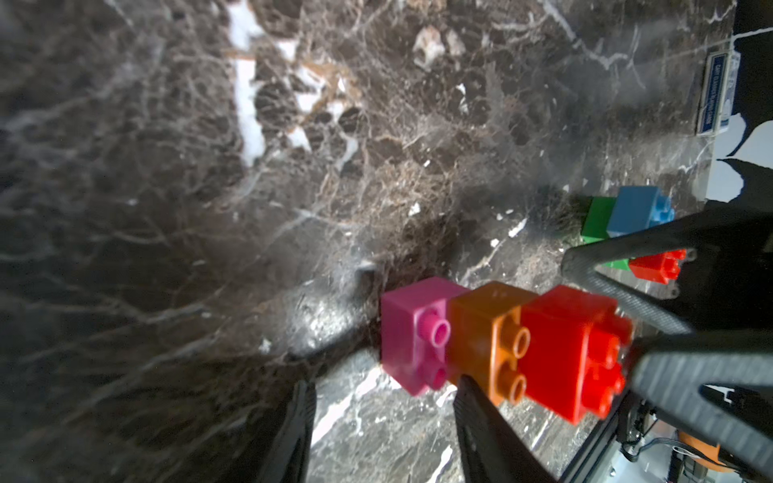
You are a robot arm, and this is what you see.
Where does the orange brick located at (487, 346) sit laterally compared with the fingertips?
Right: 34 mm.
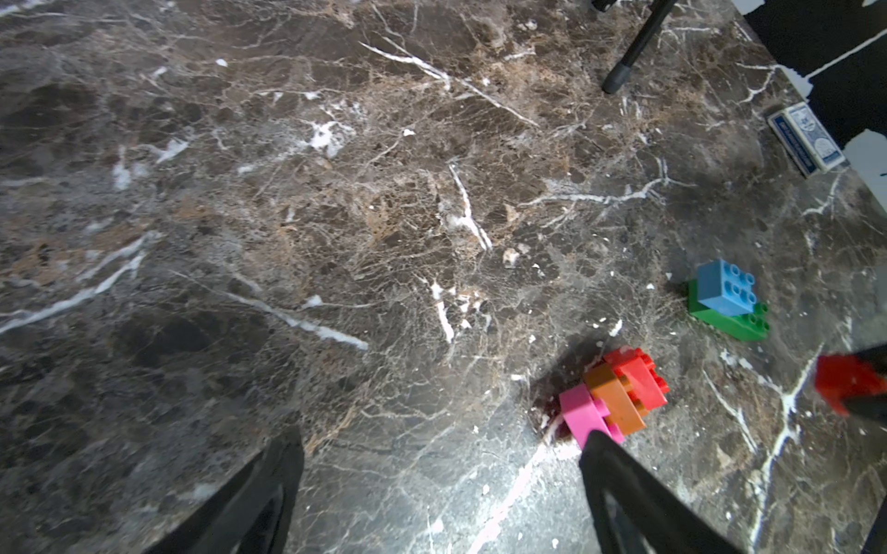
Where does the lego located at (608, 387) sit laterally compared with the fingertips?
Right: 109 mm.
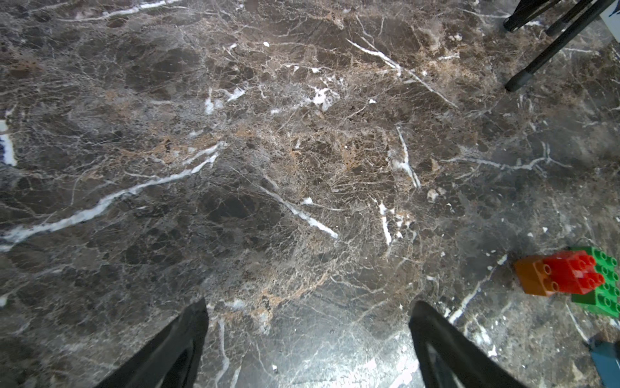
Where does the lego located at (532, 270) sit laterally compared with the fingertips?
Right: 239 mm.
